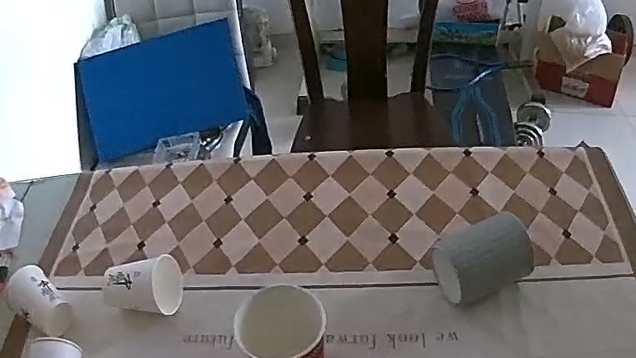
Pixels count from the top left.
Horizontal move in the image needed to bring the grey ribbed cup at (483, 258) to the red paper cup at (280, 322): left.
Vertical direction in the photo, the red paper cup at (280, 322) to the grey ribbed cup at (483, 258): up.
